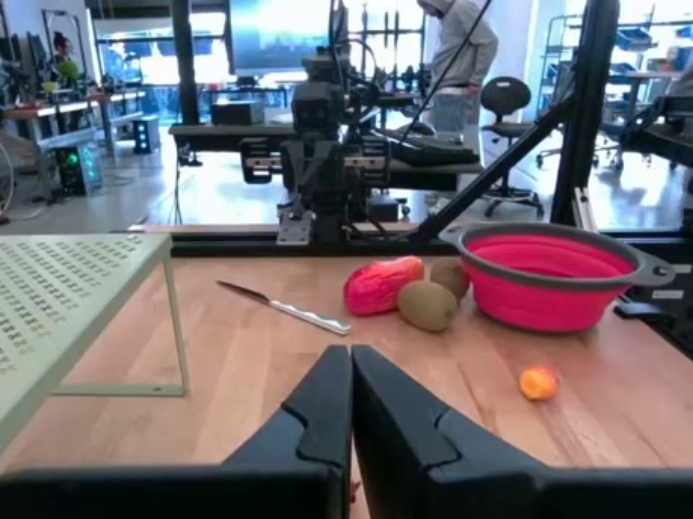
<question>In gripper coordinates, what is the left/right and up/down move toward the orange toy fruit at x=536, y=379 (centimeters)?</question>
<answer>The gripper should go 19.6 cm to the right and 17.6 cm down.</answer>
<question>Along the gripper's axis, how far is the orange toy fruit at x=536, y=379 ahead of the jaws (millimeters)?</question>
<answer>Around 276 mm to go.</answer>
